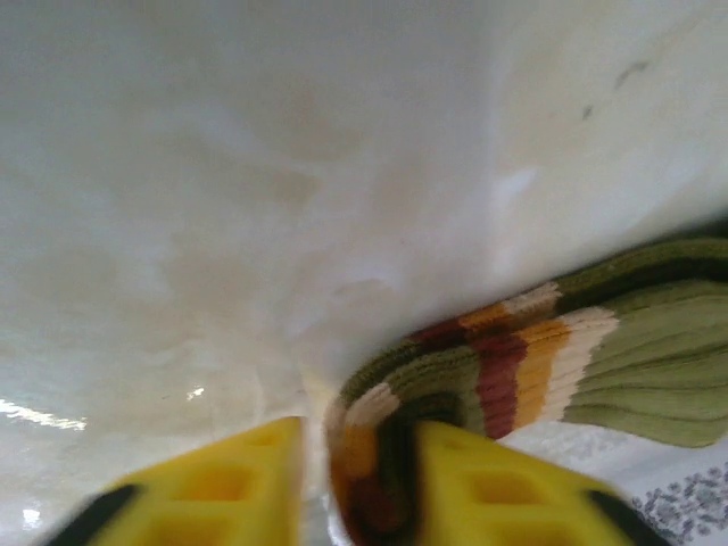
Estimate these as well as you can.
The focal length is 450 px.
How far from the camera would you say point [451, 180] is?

5.8 cm

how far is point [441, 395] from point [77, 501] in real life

9.1 cm

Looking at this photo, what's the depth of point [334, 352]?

8.6 cm

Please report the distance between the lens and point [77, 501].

10.7 cm

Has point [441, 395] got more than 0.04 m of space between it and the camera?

yes

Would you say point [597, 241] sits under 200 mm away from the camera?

yes

